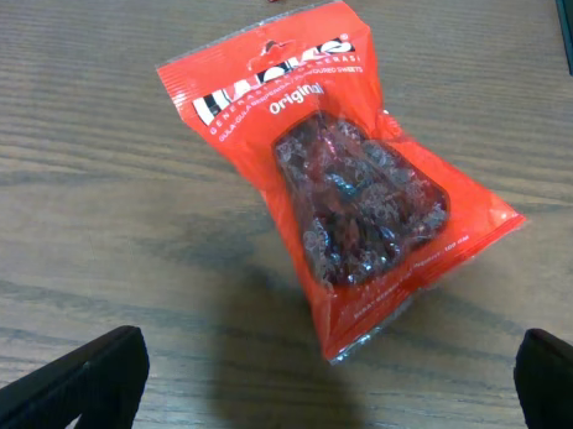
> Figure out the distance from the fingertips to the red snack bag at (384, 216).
9.2 cm
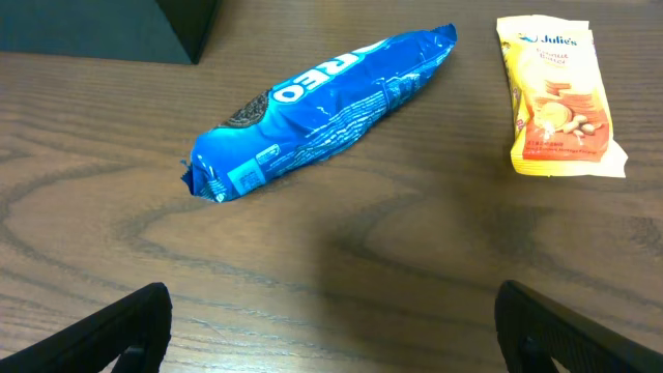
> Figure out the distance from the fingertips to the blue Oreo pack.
12.4 cm
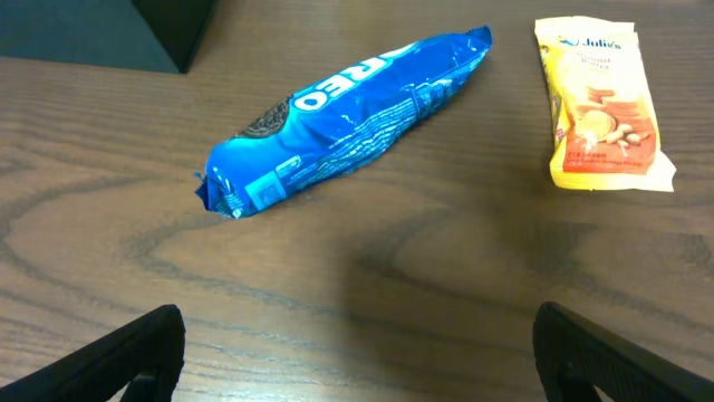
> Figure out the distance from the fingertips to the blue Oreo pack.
12.2 cm
